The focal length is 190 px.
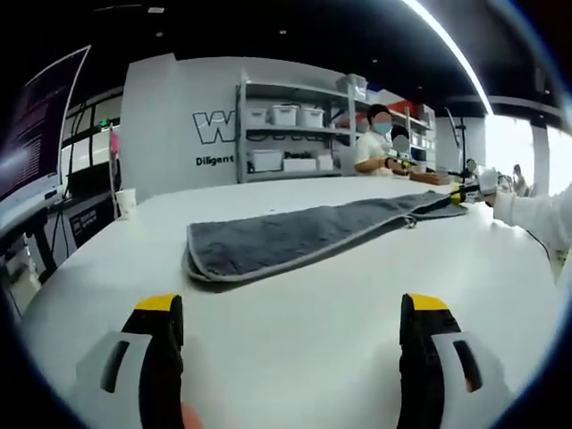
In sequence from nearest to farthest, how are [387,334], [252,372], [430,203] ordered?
[252,372] → [387,334] → [430,203]

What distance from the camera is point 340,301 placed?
156mm

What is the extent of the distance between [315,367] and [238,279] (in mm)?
118

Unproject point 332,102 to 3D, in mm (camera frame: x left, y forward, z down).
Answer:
(-694, 2631, -1800)

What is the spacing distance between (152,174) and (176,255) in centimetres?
253.5

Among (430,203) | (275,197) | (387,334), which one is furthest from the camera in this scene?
(275,197)

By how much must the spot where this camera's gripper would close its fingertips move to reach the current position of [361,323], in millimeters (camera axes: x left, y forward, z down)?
(-61, 3, 38)

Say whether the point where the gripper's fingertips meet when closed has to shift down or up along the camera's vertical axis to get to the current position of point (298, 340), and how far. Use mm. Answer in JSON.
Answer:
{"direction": "down", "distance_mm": 42}

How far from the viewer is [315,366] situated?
9.3 cm

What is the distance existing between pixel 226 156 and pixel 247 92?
933 mm

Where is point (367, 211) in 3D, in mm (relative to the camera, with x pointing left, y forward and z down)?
(-144, 331, -5)

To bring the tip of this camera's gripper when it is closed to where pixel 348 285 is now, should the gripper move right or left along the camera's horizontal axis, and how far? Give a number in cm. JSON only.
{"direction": "right", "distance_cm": 6.2}

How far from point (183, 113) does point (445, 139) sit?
6.381m

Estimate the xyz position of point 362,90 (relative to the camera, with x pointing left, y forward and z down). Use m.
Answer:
(-1.134, 2.356, -1.926)

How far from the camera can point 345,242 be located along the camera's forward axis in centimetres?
24.9

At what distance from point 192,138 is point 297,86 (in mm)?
1529

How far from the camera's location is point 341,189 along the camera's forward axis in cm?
73.0

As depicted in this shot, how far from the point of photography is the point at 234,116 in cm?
233.2

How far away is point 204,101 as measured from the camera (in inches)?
82.60

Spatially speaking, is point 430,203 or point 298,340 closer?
point 298,340

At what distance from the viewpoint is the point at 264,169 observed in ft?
7.622

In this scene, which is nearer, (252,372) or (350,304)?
(252,372)

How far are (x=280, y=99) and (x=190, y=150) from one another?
1489 millimetres

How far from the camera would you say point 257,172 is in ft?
7.218

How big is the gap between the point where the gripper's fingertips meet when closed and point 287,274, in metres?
0.080

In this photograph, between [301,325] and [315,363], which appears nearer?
[315,363]

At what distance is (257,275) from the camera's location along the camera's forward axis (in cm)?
19.2
